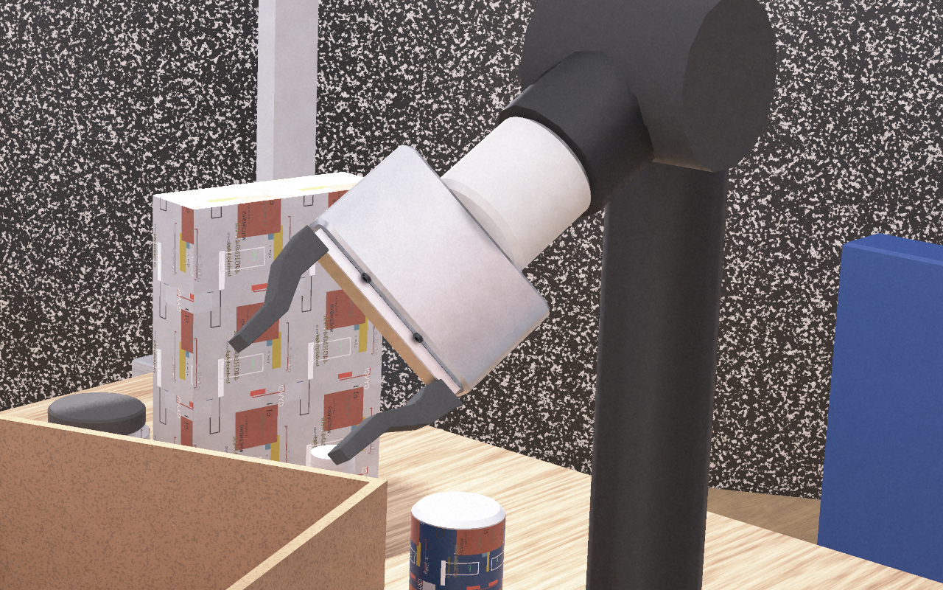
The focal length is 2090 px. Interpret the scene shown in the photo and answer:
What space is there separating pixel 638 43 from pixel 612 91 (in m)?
0.024

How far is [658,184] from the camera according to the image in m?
1.060

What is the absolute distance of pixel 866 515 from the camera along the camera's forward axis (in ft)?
7.781

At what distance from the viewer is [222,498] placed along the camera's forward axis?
1.406 m

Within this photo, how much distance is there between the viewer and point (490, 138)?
36.63 inches

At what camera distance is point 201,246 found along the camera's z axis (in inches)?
59.18

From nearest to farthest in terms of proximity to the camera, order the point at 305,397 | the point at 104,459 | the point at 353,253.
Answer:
the point at 353,253
the point at 104,459
the point at 305,397

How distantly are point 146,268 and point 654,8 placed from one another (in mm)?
3691

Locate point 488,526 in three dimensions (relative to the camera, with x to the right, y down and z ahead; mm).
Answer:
(11, 159, 1438)

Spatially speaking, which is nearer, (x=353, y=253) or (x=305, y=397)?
(x=353, y=253)

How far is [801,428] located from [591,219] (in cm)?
61.2

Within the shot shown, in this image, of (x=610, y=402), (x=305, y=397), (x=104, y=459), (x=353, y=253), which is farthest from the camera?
(x=305, y=397)

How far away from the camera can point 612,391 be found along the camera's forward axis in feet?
3.610

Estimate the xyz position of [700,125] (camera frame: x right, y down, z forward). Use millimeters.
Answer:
(102, -76, 935)

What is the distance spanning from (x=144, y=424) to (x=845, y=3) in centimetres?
276.5

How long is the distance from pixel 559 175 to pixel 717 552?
2.854 ft

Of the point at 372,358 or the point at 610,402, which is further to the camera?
the point at 372,358

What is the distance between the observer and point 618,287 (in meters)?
1.085

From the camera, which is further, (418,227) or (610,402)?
(610,402)

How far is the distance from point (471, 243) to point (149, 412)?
1.168m

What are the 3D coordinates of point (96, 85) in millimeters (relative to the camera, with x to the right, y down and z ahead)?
(-799, -447, 4464)

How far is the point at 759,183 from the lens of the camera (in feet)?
13.844

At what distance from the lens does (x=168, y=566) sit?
143.4 centimetres
